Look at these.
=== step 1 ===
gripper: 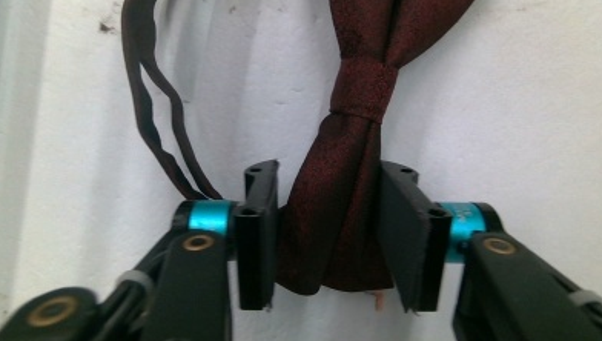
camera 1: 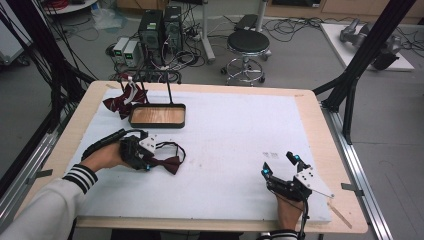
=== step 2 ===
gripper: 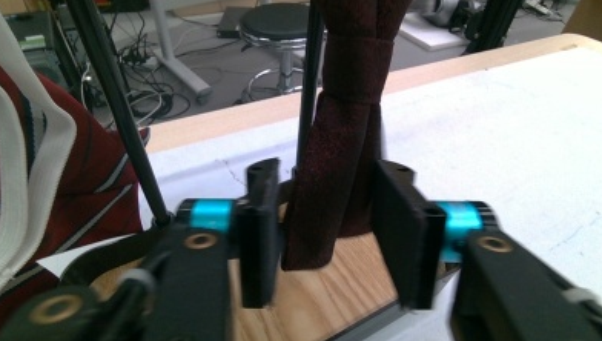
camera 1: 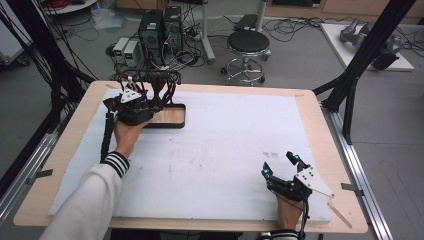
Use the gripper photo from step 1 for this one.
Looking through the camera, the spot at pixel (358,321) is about 11 centimetres away.
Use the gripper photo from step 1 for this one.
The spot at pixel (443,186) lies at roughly 11 centimetres from the camera.
